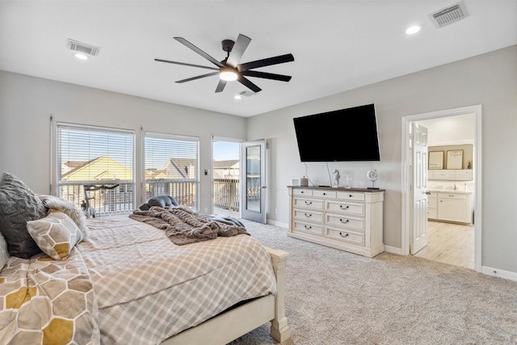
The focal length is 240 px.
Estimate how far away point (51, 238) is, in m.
1.455
